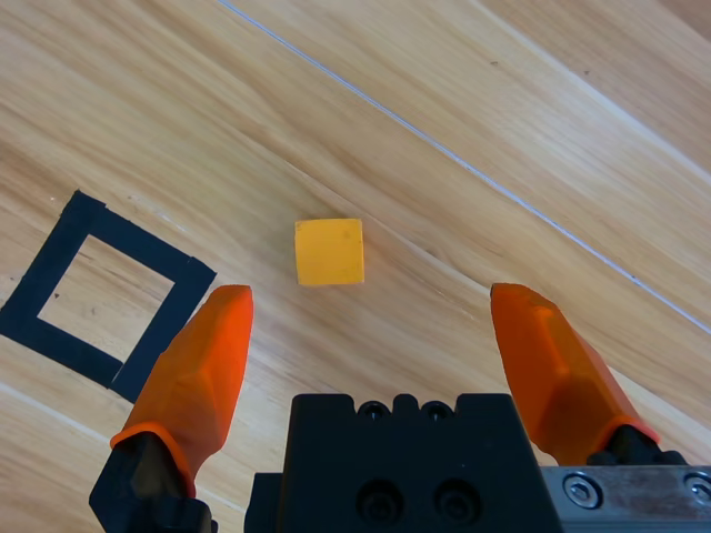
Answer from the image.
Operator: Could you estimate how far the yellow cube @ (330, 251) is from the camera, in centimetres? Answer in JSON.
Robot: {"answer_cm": 25.9}
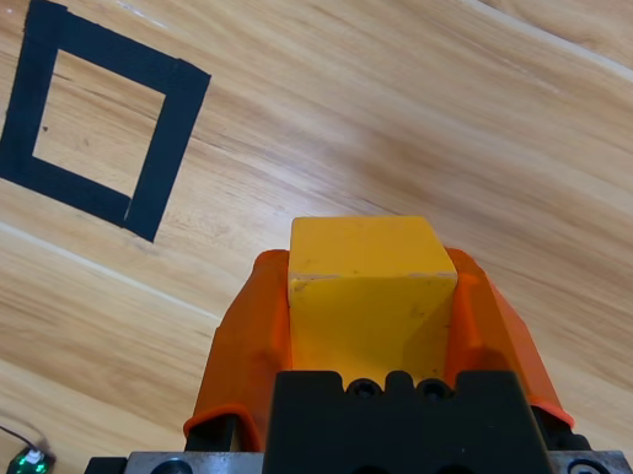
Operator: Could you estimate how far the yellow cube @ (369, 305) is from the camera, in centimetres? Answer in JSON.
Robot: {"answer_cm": 12.4}
